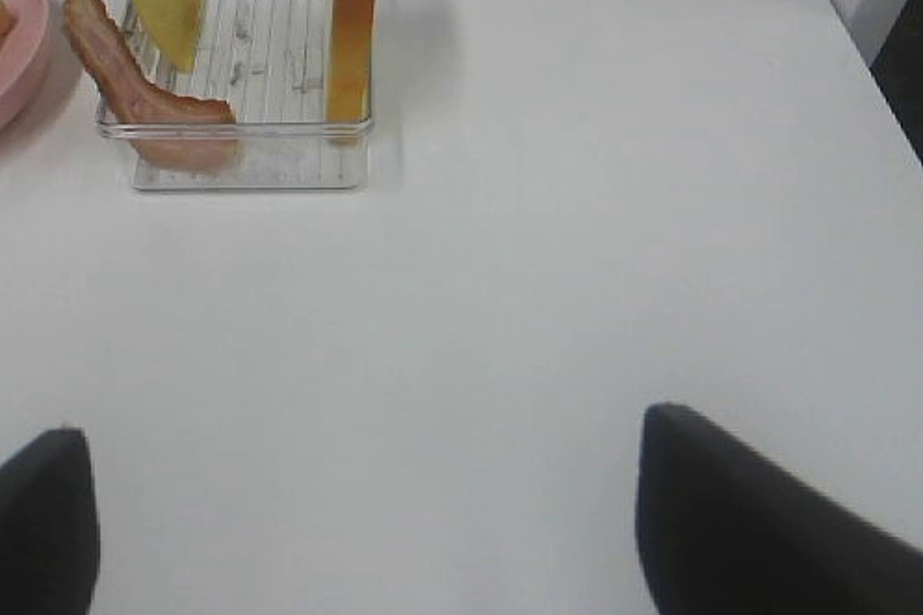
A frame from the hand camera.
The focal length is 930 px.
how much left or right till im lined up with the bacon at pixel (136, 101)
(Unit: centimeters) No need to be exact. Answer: left by 10 cm
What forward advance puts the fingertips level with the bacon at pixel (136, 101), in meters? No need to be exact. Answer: 0.35 m
